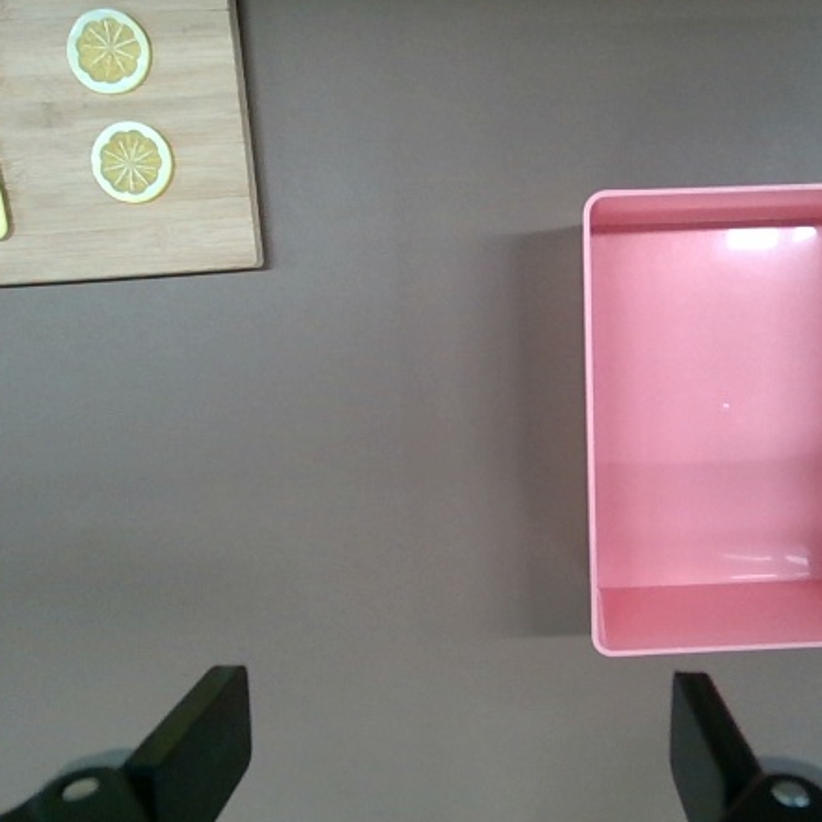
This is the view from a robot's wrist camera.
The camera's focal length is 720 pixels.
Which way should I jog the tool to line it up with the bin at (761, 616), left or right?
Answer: right
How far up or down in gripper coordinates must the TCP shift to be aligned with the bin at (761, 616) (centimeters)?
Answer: down: 13.3
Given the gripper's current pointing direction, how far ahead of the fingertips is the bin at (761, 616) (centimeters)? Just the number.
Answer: 37.4
